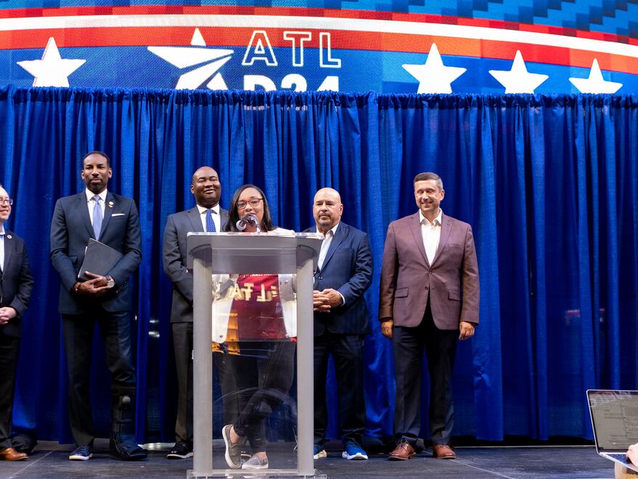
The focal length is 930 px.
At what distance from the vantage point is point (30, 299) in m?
5.64

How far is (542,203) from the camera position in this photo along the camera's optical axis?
634cm

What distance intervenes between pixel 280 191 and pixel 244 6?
1.44 meters

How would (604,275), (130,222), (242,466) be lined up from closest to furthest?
(242,466) → (130,222) → (604,275)

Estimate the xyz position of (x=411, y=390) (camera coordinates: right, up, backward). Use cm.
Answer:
(51, -84, -524)

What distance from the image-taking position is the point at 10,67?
255 inches

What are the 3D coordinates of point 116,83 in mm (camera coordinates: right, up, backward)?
(-1424, 1095, -6495)

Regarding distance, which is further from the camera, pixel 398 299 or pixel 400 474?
pixel 398 299

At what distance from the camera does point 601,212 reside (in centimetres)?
646

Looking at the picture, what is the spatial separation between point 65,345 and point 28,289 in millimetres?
383

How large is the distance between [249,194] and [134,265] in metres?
0.78

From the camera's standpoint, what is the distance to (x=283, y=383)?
4124mm

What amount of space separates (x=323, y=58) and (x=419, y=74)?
72cm

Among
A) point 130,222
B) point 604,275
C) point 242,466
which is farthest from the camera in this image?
point 604,275

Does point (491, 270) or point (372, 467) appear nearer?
point (372, 467)

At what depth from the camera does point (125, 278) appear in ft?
16.9

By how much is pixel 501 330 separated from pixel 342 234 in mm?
1440

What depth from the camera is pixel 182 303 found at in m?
5.24

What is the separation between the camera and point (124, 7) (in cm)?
658

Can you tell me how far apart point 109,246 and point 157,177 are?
102 centimetres

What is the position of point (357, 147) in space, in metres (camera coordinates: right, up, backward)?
(0.25, 0.61, -6.26)

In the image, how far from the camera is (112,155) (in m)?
6.07
